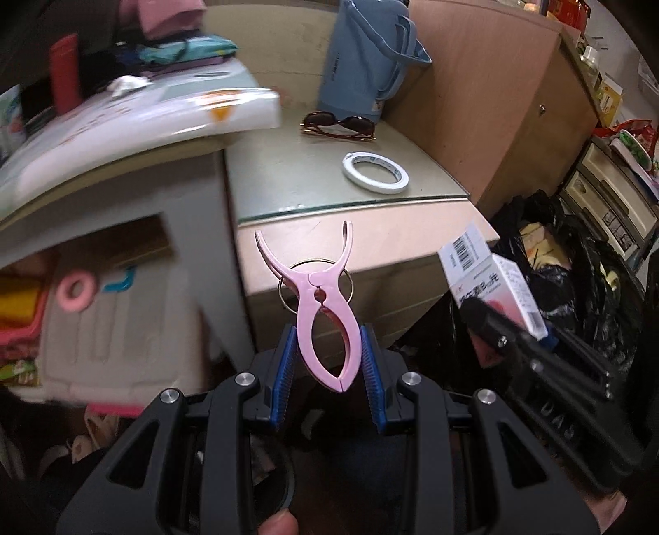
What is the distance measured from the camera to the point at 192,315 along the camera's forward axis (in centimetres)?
25.9

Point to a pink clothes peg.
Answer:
(325, 313)

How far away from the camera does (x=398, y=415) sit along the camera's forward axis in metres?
0.07

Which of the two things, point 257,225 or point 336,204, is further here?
point 336,204

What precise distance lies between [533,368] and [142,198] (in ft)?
0.79

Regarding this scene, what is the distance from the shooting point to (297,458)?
0.57m

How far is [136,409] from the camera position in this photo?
20.4 cm

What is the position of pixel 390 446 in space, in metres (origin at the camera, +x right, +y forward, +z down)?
(0.103, 0.333, 0.292)

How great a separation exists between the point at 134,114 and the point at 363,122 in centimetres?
40.4

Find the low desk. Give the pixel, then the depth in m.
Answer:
(371, 247), 0.286 m

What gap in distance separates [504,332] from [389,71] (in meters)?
0.53

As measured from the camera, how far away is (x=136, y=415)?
0.20 meters

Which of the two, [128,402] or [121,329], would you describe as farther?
[121,329]

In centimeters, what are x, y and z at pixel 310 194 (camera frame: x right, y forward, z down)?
(-2.2, 31.4, -9.3)

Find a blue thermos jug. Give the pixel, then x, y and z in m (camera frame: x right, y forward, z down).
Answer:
[367,58], at (0.078, 0.370, -0.415)

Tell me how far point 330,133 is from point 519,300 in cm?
44.0

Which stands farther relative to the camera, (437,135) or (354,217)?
(437,135)

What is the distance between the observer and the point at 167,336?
0.23 m

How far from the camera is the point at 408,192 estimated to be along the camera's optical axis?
36.3cm

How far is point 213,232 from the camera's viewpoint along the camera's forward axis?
192 mm
